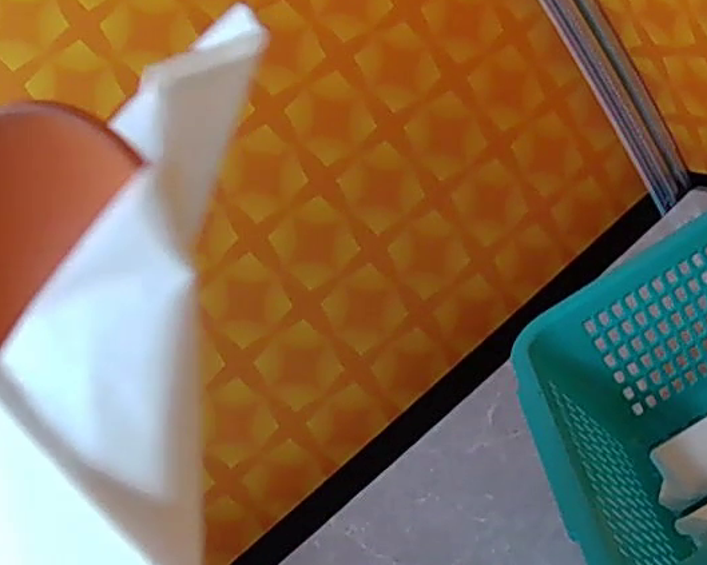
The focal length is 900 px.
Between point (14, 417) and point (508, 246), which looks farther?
point (508, 246)

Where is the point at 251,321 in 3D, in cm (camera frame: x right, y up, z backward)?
(-8.5, -3.3, -76.4)

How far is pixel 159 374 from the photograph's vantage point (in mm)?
113

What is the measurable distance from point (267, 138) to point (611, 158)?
343 mm

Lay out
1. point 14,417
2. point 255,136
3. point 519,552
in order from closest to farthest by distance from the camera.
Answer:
point 14,417, point 519,552, point 255,136

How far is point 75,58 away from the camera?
0.676m

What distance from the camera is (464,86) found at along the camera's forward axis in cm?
79.1

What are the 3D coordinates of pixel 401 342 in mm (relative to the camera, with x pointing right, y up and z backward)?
(44, -55, -817)

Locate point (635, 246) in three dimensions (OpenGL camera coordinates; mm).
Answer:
(256, 35, -791)

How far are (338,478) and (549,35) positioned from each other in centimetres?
45.7

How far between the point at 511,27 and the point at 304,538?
0.497 metres

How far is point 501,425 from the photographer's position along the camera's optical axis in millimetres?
700

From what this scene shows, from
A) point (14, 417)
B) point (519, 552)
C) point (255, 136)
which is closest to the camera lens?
point (14, 417)

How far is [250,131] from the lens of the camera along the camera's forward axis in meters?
0.736

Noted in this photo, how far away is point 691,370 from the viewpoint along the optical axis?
578 millimetres

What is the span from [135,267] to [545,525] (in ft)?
1.697

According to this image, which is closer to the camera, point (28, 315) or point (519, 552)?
point (28, 315)

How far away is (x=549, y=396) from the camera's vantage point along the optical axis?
0.520 m

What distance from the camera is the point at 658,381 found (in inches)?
22.90

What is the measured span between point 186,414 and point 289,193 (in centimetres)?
64.6

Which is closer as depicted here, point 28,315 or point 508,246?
point 28,315

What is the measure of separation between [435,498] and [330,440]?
0.159 meters

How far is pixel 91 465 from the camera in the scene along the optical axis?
0.113 meters
